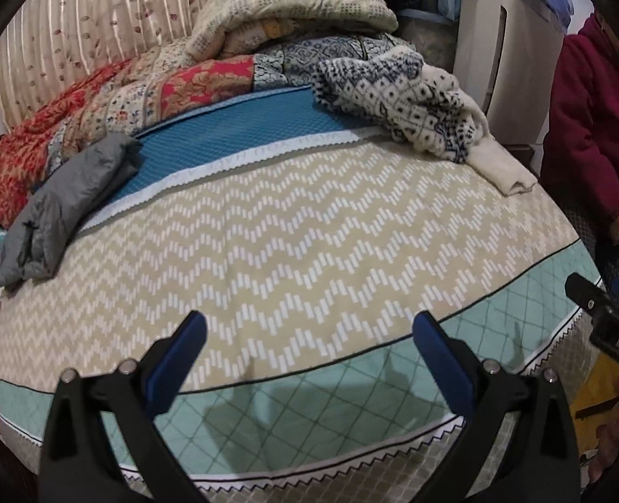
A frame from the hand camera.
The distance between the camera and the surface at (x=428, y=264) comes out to 22.5 centimetres.
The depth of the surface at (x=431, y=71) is 28.3 centimetres.
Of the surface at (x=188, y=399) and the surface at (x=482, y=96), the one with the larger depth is the surface at (x=482, y=96).
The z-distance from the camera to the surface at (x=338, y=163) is 32.8 centimetres.
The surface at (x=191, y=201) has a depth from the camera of 31.3 centimetres.
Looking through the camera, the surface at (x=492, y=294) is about 19.3 centimetres away.
